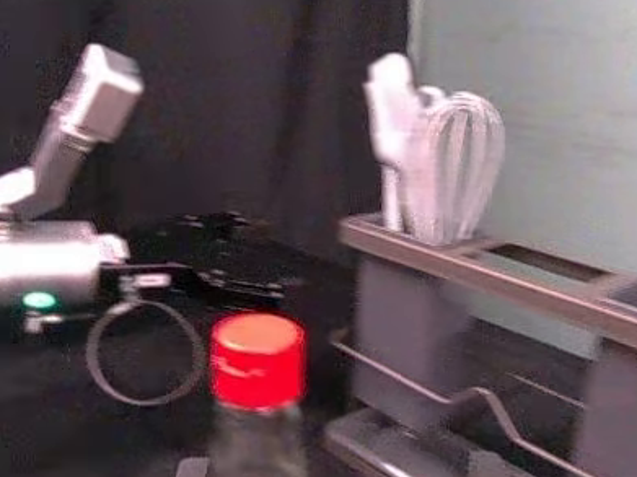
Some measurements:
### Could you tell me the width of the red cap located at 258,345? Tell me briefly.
Probably around 1.2 inches.

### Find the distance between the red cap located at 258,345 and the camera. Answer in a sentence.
It's 8.2 inches away.

